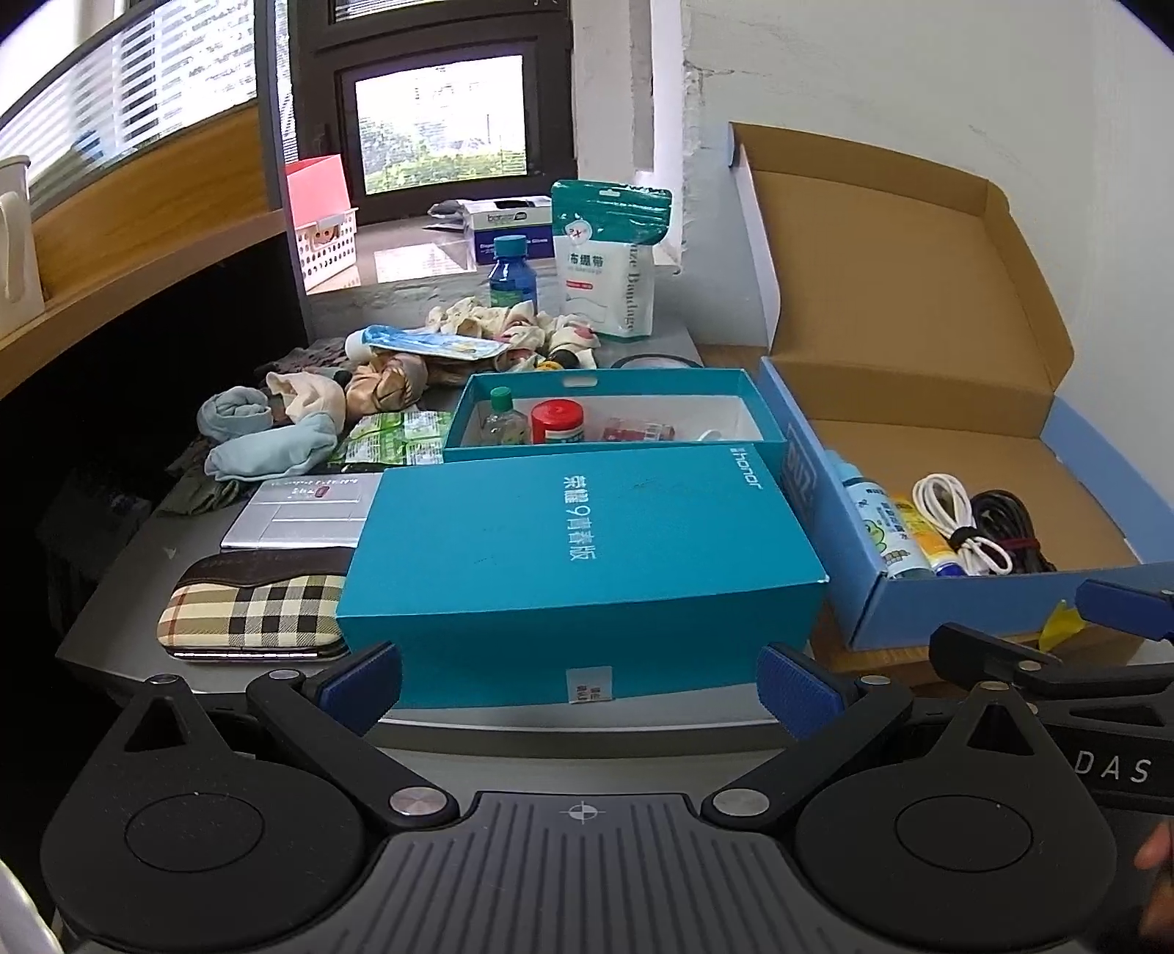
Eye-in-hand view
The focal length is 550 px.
- Determine whether the teal box @ column 633, row 571 is wider than 210 millimetres.
- No.
- Which one is less deep in the scene, the teal box @ column 633, row 571 or the blue bottle @ column 511, row 279?
- The teal box.
- Determine the distance from the blue bottle @ column 511, row 279 to the teal box @ column 633, row 571. (in mm)
- 368 millimetres.
